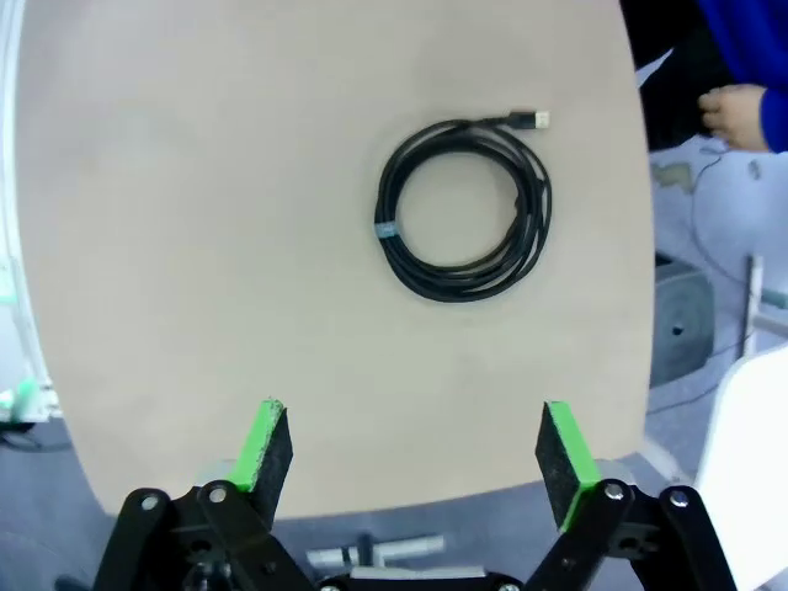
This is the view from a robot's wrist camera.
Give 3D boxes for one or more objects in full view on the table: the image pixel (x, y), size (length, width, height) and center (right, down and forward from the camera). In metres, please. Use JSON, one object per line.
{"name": "coiled black cable", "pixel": [516, 256], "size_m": [0.146, 0.145, 0.018], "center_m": [0.059, -0.069, 0.343]}

